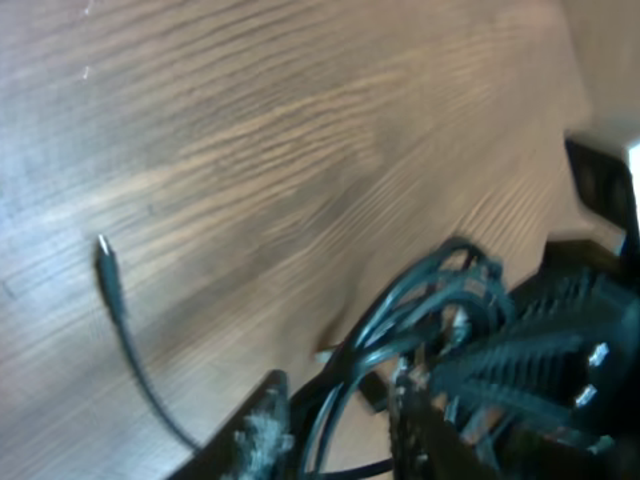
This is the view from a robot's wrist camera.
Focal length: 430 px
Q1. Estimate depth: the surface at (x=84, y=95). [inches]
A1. 8.9 inches

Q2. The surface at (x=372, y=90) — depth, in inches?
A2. 14.2 inches

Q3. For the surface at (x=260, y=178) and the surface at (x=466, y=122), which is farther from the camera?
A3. the surface at (x=466, y=122)

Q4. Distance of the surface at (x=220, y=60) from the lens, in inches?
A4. 10.8 inches

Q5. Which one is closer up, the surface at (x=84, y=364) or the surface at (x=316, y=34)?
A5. the surface at (x=84, y=364)

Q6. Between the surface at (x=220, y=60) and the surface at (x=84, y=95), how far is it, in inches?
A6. 3.4 inches

